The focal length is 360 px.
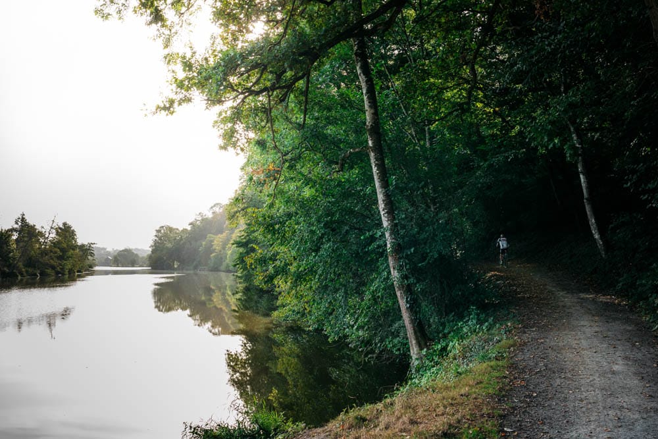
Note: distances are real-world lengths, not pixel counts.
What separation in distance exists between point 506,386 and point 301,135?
28.5 feet

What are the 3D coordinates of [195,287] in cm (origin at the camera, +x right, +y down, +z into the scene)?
(-1787, 918, 4772)

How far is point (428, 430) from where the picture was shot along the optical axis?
15.2 feet

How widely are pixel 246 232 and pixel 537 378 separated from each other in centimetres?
1144

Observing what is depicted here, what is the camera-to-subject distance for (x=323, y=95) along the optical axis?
12.4 meters

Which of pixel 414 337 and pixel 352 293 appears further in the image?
pixel 352 293

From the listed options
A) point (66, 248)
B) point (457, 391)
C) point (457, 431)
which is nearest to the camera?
point (457, 431)

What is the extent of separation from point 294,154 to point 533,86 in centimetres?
828

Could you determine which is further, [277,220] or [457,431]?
[277,220]

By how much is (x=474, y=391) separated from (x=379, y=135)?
20.0 ft

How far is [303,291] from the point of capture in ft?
44.5

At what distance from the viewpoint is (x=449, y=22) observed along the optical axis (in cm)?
888

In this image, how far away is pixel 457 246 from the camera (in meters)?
10.7

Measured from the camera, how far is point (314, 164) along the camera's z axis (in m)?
12.1

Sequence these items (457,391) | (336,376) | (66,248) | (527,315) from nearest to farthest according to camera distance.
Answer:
1. (457,391)
2. (527,315)
3. (336,376)
4. (66,248)

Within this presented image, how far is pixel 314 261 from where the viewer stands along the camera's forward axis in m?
11.7

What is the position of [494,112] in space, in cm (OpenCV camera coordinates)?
(638, -414, 1373)

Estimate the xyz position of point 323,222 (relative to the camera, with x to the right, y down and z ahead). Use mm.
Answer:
(-178, 105, 11344)

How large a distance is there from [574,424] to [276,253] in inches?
420

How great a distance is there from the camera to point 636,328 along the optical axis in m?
7.79

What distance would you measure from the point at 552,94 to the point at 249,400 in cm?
1427

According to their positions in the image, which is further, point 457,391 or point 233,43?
point 233,43

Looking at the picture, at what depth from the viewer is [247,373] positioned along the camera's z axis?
42.2 ft
